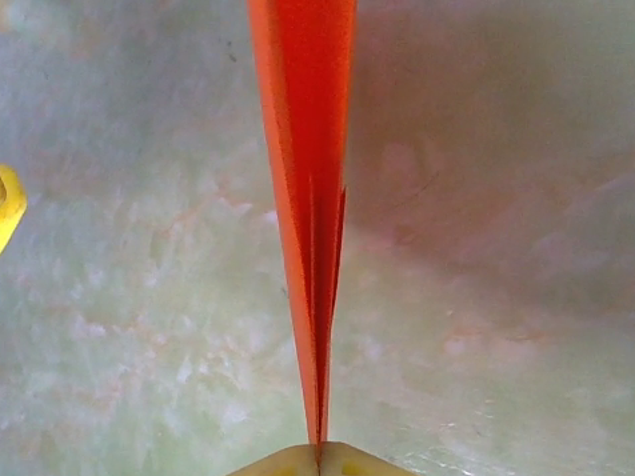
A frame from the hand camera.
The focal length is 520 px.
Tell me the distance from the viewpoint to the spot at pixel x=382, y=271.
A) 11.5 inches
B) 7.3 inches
B) 7.3 inches
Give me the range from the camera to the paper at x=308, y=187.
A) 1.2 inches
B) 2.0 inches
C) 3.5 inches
C) 3.5 inches
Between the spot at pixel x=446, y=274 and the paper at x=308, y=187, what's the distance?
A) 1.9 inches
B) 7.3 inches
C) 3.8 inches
C) 3.8 inches
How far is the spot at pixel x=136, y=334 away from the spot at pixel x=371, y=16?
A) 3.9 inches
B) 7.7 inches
B) 7.7 inches
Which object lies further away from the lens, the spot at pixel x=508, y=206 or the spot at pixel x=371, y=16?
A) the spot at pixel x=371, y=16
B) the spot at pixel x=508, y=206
A) the spot at pixel x=371, y=16
